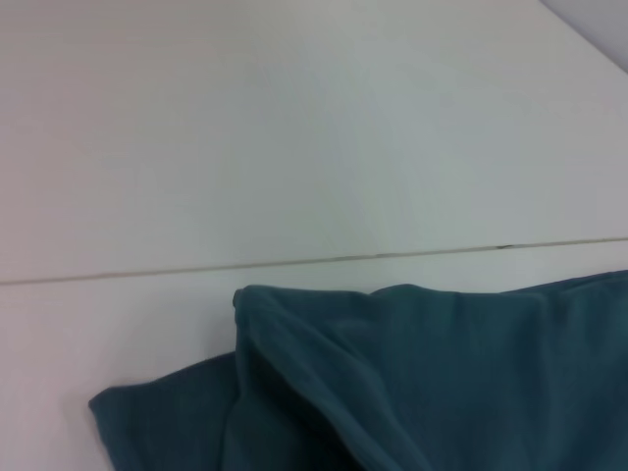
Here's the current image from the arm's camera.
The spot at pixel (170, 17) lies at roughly 0.53m from the camera.
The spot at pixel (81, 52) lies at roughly 0.45m from the camera.
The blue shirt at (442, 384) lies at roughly 0.33m from the camera.
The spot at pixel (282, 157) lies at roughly 0.43m from the camera.
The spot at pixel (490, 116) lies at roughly 0.59m from the camera.
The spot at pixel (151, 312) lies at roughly 0.30m from the camera.
